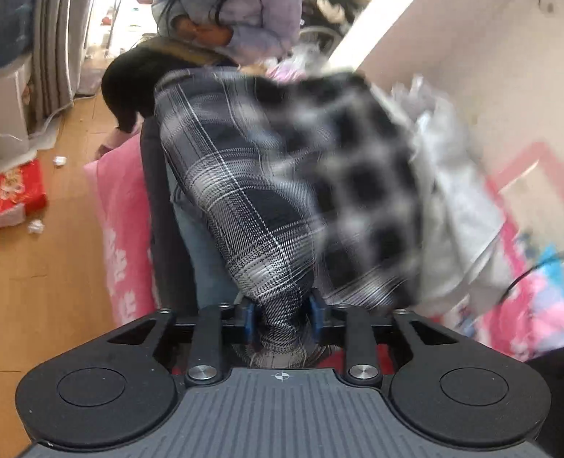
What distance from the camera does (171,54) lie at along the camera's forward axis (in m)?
0.555

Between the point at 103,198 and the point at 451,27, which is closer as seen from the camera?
the point at 103,198

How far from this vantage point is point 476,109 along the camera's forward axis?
138.5 centimetres

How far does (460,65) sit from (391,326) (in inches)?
85.45

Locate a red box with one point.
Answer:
(17, 194)

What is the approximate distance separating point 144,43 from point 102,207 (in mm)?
550

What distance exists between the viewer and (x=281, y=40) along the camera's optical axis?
0.712m

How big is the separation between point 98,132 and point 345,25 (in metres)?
1.527

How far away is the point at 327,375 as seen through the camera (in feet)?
0.202

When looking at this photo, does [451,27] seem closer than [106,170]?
No

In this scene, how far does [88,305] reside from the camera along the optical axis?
58.1 cm

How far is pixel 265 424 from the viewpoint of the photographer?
0.145 feet

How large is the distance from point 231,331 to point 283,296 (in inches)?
1.28

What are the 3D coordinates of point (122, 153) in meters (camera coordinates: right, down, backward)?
(-0.211, -0.101, -0.306)

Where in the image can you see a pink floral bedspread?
(119,223)

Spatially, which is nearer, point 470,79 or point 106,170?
point 106,170

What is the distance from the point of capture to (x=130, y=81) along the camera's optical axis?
1.667ft

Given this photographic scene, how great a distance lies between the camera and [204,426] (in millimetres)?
42

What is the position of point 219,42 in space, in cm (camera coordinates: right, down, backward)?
(-18.5, -55.0, -65.0)
